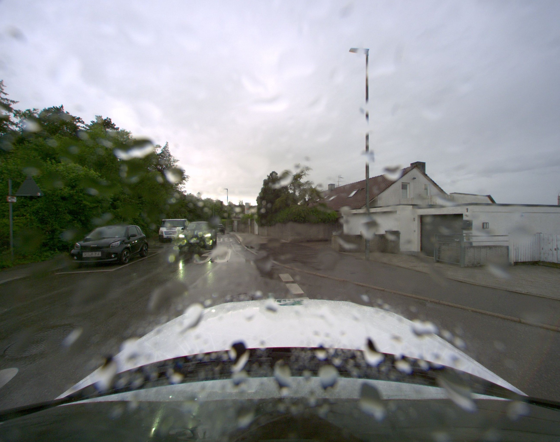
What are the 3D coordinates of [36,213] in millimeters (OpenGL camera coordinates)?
(-10569, 284, -8962)

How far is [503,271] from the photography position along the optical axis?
20.3ft

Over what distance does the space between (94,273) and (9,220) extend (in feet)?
12.6

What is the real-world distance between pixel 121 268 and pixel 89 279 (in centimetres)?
102

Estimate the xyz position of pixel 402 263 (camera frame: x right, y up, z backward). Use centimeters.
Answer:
(402, -146, -709)

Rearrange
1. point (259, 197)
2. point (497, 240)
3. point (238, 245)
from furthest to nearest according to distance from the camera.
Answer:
point (259, 197)
point (238, 245)
point (497, 240)

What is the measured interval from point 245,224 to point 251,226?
3.03 m

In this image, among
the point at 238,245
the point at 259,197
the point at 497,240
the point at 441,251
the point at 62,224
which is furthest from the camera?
the point at 259,197

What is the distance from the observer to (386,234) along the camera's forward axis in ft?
36.5

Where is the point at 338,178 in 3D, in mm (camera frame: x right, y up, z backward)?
(8375, 6333, -32276)

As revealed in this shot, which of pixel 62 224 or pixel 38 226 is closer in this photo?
pixel 38 226

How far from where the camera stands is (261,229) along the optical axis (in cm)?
2145

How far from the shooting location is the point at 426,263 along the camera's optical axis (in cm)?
746

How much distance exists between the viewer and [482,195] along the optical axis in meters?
16.6

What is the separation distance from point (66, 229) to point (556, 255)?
64.2 feet

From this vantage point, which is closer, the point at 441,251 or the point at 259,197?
the point at 441,251

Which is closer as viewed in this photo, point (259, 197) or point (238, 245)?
point (238, 245)

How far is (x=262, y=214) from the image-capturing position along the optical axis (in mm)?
18472

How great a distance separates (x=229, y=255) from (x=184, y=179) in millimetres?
27806

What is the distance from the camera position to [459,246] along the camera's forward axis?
284 inches

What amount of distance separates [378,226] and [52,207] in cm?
1673

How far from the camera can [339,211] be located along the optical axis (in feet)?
65.8

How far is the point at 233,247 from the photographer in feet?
42.7
